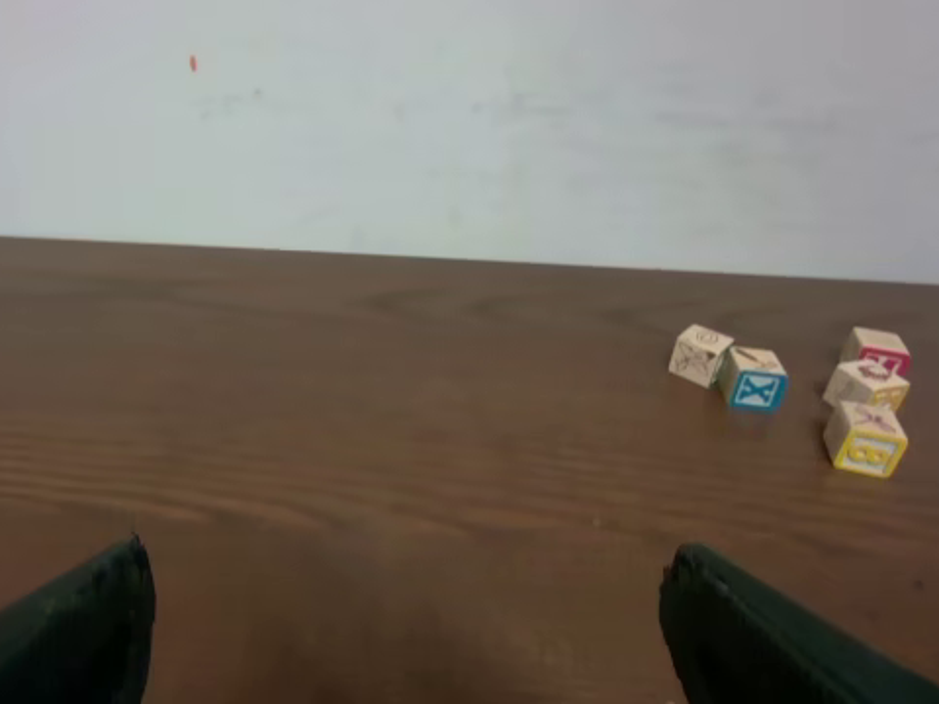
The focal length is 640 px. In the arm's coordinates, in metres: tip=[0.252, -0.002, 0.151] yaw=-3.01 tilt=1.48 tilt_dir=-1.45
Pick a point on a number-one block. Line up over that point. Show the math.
Number-one block: at (754, 374)
Going straight down, the gripper lands: below the picture
Offset right in the picture ≈ 0.230 m
Offset up in the picture ≈ 0.274 m
Picture right, in the arm's axes = (cos(yaw), sin(yaw)) = (cos(-3.01), sin(-3.01)) = (-0.991, -0.131)
Picture up, in the arm's axes = (-sin(yaw), cos(yaw)) = (0.131, -0.991)
Move = offset right × picture right + offset up × picture up = 0.230 × (-0.991, -0.131) + 0.274 × (0.131, -0.991) = (-0.192, -0.302) m
Goal = tip + move = (0.252, -0.002) + (-0.192, -0.302) = (0.060, -0.304) m
Distance to move = √((-0.192)² + (-0.302)²) = 0.358 m
Lined up already (within 0.02 m)? 0.358 ≥ 0.02, so no
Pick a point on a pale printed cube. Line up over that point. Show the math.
Pale printed cube: at (863, 437)
Going straight down, the gripper lands: below the picture
Offset right in the picture ≈ 0.266 m
Offset up in the picture ≈ 0.215 m
Picture right, in the arm's axes = (cos(yaw), sin(yaw)) = (cos(-3.01), sin(-3.01)) = (-0.991, -0.131)
Picture up, in the arm's axes = (-sin(yaw), cos(yaw)) = (0.131, -0.991)
Move = offset right × picture right + offset up × picture up = 0.266 × (-0.991, -0.131) + 0.215 × (0.131, -0.991) = (-0.235, -0.248) m
Goal = tip + move = (0.252, -0.002) + (-0.235, -0.248) = (0.017, -0.250) m
Distance to move = √((-0.235)² + (-0.248)²) = 0.342 m
Lined up already (within 0.02 m)? 0.342 ≥ 0.02, so no
